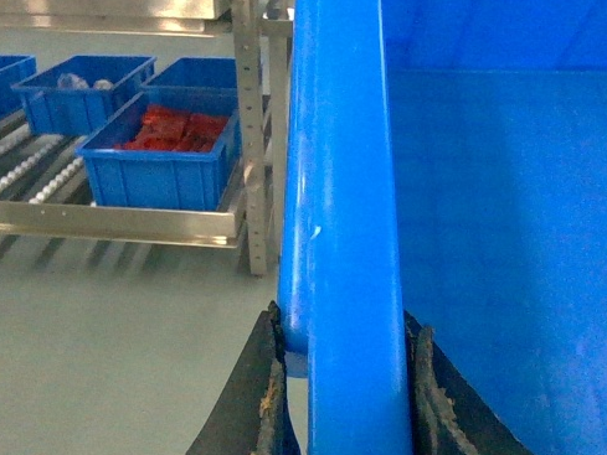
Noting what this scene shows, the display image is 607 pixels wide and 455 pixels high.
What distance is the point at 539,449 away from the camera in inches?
8.30

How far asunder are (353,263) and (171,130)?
137.5 centimetres

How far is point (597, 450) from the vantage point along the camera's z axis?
0.214 metres

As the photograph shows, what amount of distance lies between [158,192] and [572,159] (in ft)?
3.270

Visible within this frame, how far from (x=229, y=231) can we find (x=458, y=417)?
1.103 metres

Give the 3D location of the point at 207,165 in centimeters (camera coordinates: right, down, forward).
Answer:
(-21.2, -13.9, 111.7)

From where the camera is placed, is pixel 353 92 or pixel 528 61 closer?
pixel 353 92

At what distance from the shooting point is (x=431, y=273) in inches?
9.80

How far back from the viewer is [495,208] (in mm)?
269

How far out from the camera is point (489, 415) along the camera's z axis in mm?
72

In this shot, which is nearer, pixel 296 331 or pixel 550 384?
pixel 296 331

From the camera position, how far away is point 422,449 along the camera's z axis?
0.073m

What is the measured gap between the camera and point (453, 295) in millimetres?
244

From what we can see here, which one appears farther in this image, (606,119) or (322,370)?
(606,119)

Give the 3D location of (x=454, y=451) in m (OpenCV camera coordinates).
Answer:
(0.019, 0.029, 0.065)

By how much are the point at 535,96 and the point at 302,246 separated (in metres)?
0.263

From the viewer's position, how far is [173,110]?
146.5 cm
